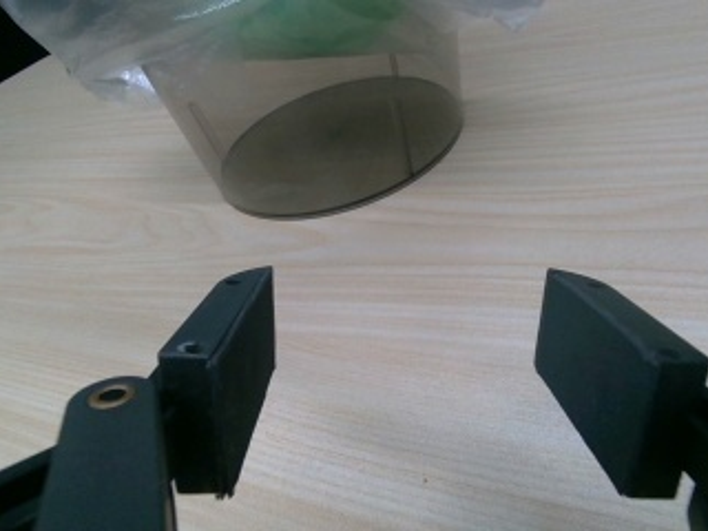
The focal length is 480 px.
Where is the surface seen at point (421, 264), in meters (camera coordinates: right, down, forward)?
(0.026, 0.000, 0.185)

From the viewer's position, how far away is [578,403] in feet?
0.275

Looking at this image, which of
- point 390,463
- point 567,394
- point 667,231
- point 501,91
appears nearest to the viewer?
point 567,394

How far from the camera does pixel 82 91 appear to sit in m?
0.490

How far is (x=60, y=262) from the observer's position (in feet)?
0.851

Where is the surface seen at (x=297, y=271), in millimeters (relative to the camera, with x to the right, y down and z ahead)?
(-23, 2, 202)

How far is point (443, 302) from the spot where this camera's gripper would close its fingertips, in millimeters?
61

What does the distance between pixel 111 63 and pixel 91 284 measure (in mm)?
105

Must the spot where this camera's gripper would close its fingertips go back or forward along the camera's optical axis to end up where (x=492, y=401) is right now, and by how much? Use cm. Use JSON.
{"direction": "forward", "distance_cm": 2.5}

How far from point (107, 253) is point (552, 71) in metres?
0.261

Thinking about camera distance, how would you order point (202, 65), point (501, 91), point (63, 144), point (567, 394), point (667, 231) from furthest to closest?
point (63, 144), point (501, 91), point (202, 65), point (667, 231), point (567, 394)

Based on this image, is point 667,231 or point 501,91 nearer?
point 667,231

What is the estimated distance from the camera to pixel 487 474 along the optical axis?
0.123m

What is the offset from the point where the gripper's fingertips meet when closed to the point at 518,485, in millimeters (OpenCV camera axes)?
(31, 49, 7)

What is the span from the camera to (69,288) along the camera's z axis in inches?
9.39

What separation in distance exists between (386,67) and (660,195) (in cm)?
11.6

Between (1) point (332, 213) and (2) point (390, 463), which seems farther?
(1) point (332, 213)

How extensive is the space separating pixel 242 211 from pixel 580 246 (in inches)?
6.22

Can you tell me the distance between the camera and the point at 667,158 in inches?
7.52

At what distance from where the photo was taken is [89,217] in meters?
0.288

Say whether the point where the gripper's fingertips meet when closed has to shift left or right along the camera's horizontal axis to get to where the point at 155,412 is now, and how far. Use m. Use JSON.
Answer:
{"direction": "left", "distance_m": 0.035}

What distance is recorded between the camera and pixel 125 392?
0.067 metres

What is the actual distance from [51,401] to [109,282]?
6.5 cm

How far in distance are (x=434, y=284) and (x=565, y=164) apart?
8.4 centimetres

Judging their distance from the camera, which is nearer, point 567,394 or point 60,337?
point 567,394

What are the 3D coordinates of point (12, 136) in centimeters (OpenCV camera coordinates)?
(-31.9, -12.1, 44.9)

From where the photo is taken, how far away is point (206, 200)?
26.5 cm
